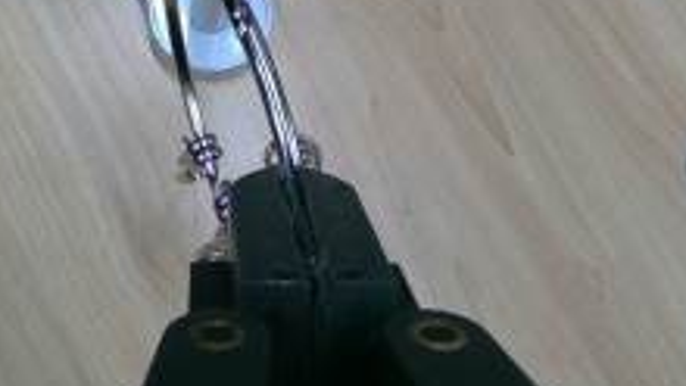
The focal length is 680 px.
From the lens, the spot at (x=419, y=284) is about 33.7 centimetres away.
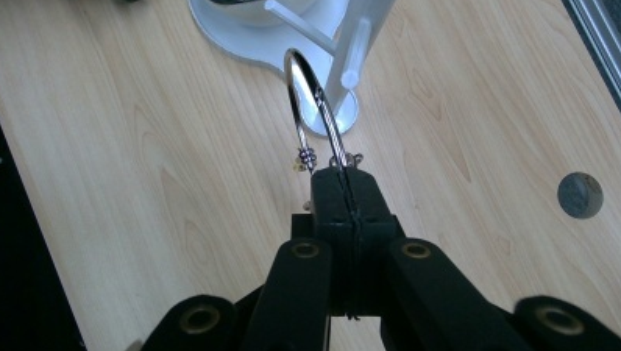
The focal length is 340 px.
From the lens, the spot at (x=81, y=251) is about 32.2 centimetres away.
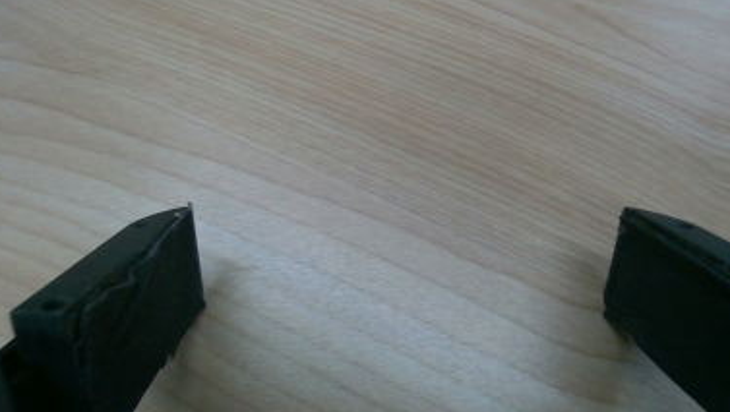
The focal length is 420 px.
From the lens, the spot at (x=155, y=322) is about 7.0 centimetres away.
